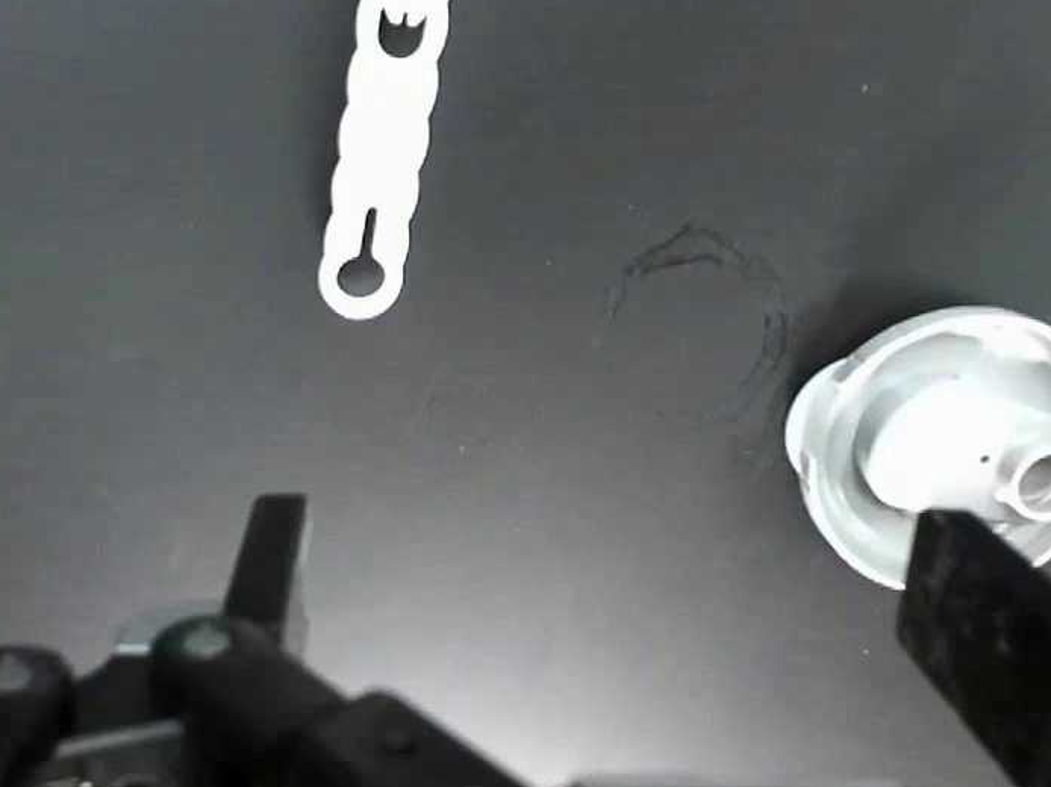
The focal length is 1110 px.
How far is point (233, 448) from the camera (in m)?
0.317
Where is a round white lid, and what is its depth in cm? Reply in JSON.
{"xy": [988, 424], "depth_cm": 32.3}
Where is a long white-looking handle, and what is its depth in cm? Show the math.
Pixel: (382, 124)
Opposite edges: (346, 85), (436, 98)
Size in the image = sqrt((436 - 346)^2 + (98 - 85)^2) = 91 px
Actual size: about 2.3 cm
Depth = focal length * actual size / size in the image = 1110 * 2.3 / 91 = 28.1 cm
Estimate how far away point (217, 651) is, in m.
0.113
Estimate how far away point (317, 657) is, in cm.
34.5
